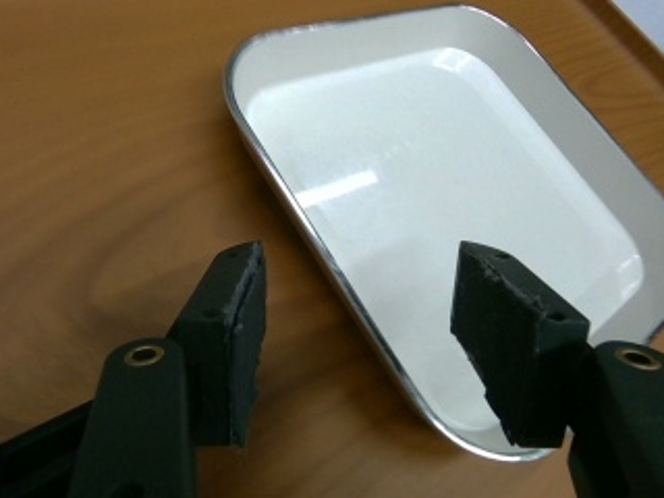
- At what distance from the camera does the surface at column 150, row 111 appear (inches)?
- About 5.8 in
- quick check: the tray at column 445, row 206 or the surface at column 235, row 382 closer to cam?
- The surface at column 235, row 382
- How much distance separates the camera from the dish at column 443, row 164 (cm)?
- About 18.3 cm
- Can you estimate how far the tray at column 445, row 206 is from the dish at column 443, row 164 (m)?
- About 0.020 m
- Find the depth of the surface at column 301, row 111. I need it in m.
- About 0.169 m
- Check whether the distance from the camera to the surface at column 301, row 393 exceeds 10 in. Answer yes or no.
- No
